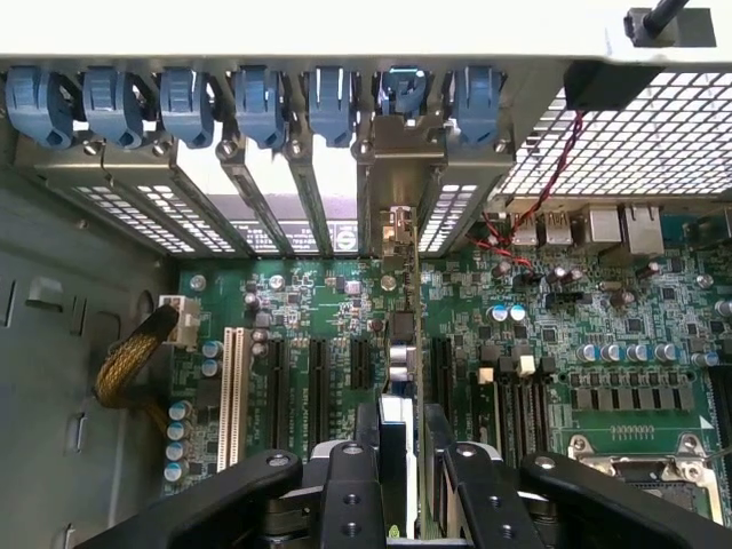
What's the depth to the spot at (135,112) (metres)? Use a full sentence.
The camera is separated from the spot at (135,112) by 0.127 meters.
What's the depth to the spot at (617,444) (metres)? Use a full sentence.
The camera is separated from the spot at (617,444) by 0.220 meters.
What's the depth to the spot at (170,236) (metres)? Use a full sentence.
The camera is separated from the spot at (170,236) by 0.201 meters.
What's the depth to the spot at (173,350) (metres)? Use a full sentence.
The camera is separated from the spot at (173,350) by 0.229 meters.
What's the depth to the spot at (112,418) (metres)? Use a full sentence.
The camera is separated from the spot at (112,418) by 0.188 meters.
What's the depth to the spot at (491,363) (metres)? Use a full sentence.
The camera is separated from the spot at (491,363) by 0.226 meters.
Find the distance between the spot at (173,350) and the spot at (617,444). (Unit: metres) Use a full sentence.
In the real scene, the spot at (173,350) and the spot at (617,444) are separated by 0.227 meters, point to point.
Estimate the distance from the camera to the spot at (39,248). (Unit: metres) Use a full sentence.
The range from the camera to the spot at (39,248) is 0.146 meters.
